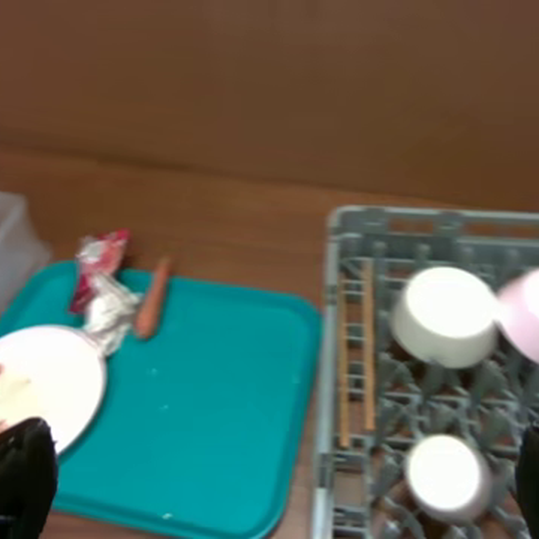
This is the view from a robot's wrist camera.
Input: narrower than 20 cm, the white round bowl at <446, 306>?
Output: yes
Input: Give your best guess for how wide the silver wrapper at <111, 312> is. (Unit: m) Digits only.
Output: 0.058
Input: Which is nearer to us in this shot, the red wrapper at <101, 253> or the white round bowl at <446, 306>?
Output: white round bowl
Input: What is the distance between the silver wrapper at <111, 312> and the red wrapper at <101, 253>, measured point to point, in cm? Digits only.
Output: 11.0
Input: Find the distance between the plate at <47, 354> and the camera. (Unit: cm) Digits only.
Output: 59.4
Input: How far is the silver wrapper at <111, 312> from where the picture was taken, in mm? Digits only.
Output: 600
